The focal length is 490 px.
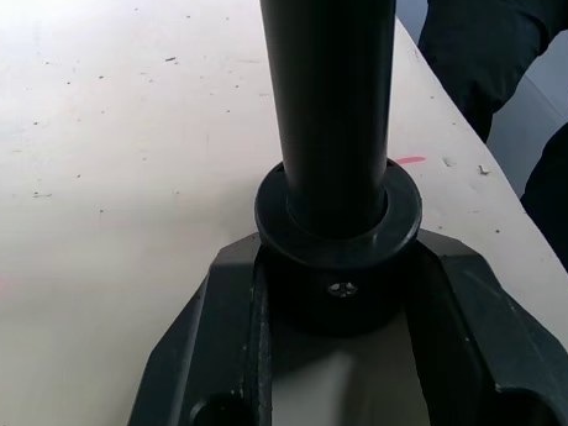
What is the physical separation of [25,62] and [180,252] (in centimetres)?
9.4

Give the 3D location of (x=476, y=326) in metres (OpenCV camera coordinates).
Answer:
(0.025, 0.015, 0.064)

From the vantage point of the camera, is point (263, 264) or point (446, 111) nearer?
point (263, 264)

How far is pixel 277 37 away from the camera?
6.1 centimetres

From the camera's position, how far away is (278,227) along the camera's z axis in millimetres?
81

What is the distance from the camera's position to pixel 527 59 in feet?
1.93

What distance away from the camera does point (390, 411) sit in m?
0.09

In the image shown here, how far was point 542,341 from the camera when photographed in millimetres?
63

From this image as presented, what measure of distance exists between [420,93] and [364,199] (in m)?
0.08

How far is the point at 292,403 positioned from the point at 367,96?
2.19 inches

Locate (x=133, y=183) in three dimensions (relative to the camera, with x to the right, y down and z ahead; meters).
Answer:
(-0.036, -0.007, 0.117)

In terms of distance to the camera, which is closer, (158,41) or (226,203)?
(226,203)

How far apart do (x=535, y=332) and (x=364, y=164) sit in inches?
1.26

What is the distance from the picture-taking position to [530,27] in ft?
1.90

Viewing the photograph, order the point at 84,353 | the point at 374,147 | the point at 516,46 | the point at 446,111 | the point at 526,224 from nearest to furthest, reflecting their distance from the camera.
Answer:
the point at 374,147, the point at 84,353, the point at 526,224, the point at 446,111, the point at 516,46

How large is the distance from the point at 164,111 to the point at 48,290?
0.06m

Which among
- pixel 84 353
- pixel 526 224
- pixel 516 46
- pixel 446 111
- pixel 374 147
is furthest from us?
pixel 516 46

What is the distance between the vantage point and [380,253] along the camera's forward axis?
0.08 m

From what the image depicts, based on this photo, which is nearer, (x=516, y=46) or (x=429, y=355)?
(x=429, y=355)

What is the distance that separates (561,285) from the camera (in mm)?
102

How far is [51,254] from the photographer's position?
10.5 cm

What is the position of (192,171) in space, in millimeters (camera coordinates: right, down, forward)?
(-23, -10, 119)

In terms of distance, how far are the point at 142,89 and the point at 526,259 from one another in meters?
0.11
